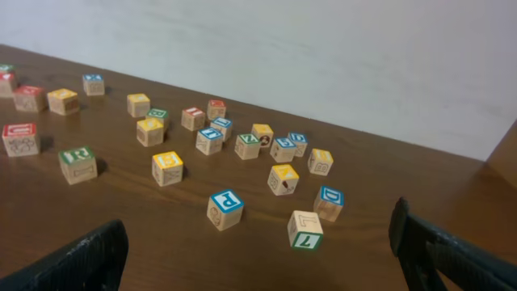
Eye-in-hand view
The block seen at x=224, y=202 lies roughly twenty-one centimetres from the fingertips.
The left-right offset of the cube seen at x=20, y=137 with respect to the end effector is twenty-nine centimetres left.
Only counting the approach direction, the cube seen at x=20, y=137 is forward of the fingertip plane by twenty-two centimetres.
